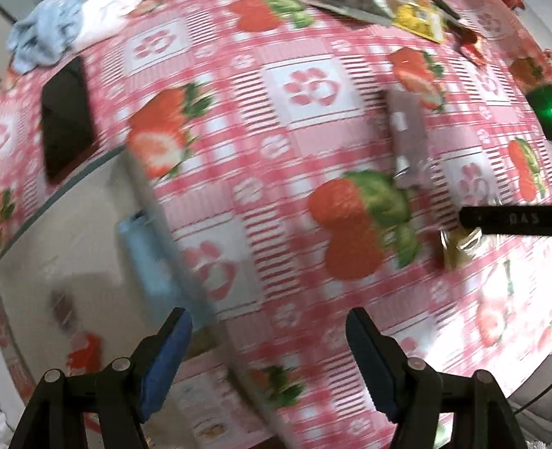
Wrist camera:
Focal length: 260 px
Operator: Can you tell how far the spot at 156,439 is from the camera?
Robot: 17 centimeters
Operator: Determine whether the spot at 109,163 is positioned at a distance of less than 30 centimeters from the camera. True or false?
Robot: True
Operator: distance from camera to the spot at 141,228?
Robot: 20 centimeters
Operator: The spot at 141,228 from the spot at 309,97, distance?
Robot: 19 centimeters
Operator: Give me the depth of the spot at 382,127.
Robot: 21 centimeters
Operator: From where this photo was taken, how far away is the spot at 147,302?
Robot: 19 centimeters
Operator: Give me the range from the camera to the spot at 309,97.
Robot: 22 centimeters
